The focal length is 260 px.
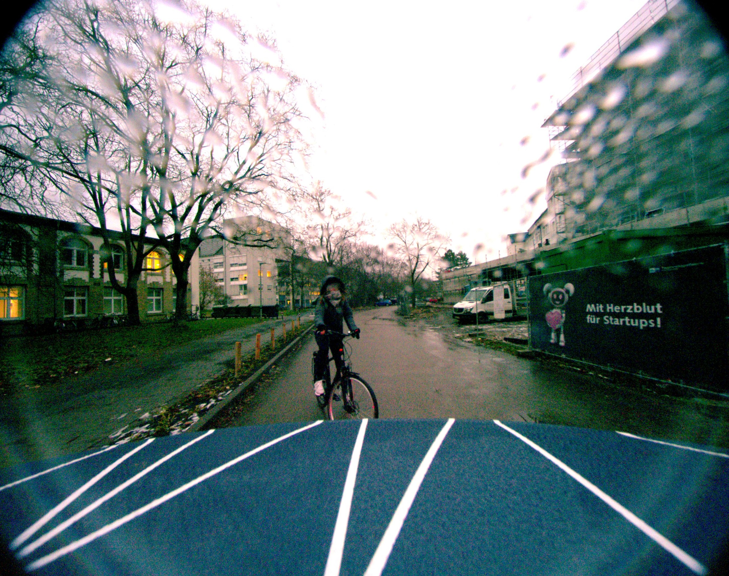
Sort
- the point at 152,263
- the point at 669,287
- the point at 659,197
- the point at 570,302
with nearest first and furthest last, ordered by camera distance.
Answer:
the point at 669,287 → the point at 570,302 → the point at 659,197 → the point at 152,263

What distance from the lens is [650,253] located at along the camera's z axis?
17.3ft

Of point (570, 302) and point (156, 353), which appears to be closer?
point (570, 302)

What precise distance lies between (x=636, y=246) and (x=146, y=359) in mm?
12639

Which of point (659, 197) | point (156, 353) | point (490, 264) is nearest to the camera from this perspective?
point (156, 353)

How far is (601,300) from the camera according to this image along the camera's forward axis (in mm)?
4542

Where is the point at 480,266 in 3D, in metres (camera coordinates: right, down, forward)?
(15.70, -3.38, 35.18)

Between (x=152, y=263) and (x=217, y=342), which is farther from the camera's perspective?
(x=152, y=263)

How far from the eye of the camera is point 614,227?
69.8 feet

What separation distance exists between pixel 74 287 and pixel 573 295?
28.7 m

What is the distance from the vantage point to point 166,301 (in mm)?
24077

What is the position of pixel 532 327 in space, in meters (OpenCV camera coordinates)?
(4.10, 0.89, 6.30)

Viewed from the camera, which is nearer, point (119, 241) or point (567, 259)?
point (567, 259)

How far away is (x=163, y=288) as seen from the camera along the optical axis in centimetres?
2389

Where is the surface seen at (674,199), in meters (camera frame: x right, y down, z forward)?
(21.71, -6.40, 18.01)

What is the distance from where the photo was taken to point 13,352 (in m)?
9.25

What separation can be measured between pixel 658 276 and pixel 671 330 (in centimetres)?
76

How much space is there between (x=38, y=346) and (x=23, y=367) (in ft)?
18.2

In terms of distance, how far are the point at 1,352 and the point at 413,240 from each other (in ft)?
88.1

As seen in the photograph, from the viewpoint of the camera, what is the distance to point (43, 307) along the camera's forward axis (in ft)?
55.8

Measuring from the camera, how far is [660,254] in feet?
17.3

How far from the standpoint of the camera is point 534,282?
6.19 meters

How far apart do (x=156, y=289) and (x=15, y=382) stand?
2171 centimetres
